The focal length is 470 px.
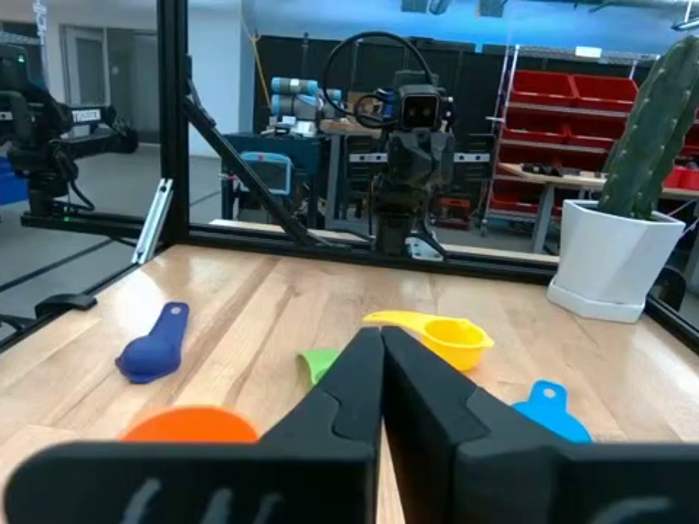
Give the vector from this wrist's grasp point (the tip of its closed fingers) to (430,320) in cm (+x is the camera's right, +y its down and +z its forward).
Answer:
(7.9, 4.3, 39.4)

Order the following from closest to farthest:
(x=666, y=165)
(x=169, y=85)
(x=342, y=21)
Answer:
(x=666, y=165) < (x=169, y=85) < (x=342, y=21)

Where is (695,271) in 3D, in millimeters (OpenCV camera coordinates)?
(2521, 70, 3523)

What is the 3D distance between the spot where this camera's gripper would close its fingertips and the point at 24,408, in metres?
0.372

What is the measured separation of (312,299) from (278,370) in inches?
7.00

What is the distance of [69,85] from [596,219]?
5.012 meters

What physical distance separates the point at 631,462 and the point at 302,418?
40 millimetres

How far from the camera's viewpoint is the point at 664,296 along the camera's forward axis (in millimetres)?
732

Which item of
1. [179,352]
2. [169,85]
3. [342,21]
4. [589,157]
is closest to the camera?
[179,352]

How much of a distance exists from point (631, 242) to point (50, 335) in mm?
671

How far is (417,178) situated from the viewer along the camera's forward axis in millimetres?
568

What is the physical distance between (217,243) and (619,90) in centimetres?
399.2

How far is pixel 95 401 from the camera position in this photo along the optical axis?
14.75 inches

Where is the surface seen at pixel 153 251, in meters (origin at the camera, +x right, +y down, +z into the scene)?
(-0.300, -0.016, 0.710)

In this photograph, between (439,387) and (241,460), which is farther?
(439,387)

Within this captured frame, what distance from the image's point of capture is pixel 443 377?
0.254 ft

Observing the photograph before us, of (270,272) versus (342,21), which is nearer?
(270,272)

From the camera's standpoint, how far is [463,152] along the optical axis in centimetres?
62.8

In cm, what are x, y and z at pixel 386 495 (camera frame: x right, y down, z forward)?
(2.4, 15.6, 31.3)

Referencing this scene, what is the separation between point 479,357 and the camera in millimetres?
471

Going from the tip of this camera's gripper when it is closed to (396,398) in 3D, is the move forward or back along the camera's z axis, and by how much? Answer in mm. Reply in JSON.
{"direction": "back", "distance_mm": 24}

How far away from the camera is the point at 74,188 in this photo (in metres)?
0.826

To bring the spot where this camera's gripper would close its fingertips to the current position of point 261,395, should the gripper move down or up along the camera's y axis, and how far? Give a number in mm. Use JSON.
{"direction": "down", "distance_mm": 96}

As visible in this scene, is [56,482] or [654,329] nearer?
[56,482]

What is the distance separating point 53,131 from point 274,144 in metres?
1.690

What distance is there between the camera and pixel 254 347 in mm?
484

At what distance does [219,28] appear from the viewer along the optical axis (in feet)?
14.251
